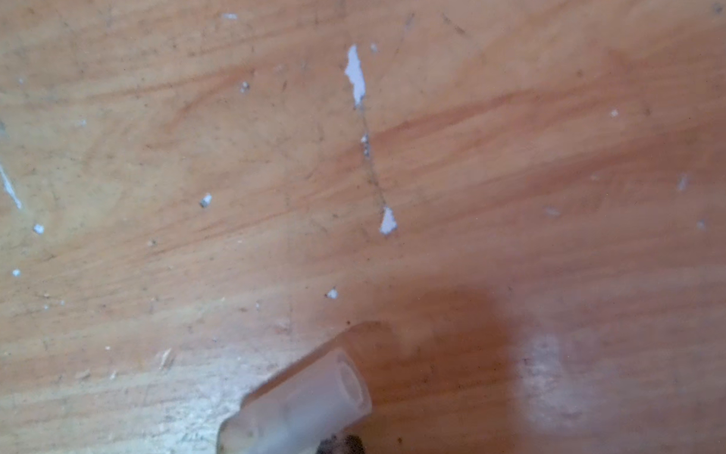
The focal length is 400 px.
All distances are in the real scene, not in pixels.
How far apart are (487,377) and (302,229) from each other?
0.055 meters

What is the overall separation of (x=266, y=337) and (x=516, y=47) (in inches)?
3.44

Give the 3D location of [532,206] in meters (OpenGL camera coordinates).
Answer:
(0.038, 0.004, -0.092)

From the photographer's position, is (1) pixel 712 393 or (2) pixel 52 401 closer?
(1) pixel 712 393

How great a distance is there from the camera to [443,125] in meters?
0.094

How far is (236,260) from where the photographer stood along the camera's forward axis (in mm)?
102

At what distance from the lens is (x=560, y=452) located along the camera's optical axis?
9.4cm

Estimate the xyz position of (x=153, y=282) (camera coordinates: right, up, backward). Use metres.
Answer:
(-0.057, -0.014, -0.105)

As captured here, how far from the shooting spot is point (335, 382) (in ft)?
0.310

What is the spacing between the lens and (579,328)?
9.2 centimetres

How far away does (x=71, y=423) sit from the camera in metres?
0.111

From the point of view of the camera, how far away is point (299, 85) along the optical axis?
0.097 m

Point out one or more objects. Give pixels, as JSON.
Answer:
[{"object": "clear cap", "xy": [296, 422]}]

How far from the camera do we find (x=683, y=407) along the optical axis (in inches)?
3.57

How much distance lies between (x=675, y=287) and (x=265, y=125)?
0.098 meters

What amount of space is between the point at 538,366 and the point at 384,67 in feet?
0.242
